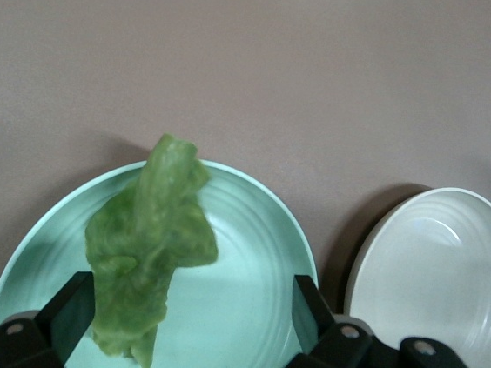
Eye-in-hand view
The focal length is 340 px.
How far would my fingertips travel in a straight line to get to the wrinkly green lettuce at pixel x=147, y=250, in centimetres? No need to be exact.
3cm in a straight line.

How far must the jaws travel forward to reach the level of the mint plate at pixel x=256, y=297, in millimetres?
Looks like 68mm.

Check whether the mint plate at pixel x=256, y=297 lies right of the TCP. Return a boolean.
True

